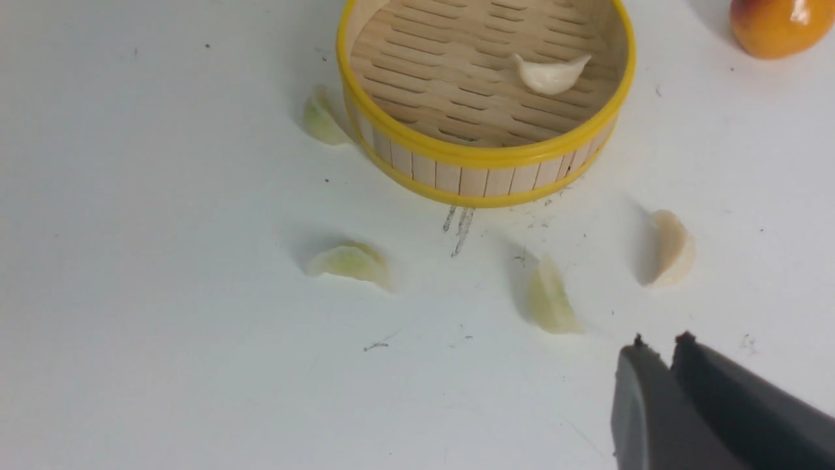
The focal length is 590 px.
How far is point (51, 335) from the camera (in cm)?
40.6
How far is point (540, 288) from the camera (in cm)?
39.8
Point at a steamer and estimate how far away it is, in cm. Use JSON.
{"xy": [483, 156], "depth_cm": 39.5}
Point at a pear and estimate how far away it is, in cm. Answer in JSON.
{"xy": [776, 23], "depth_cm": 47.2}
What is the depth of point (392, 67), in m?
0.474
